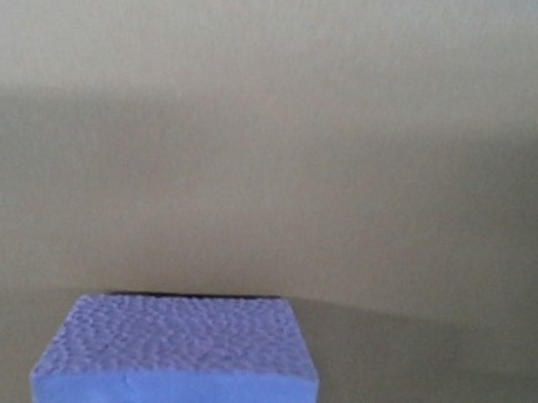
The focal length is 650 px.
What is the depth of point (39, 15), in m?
0.17
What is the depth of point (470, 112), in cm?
17.1
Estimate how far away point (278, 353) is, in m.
0.14
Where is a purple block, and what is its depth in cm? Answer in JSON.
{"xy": [152, 372], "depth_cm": 12.7}
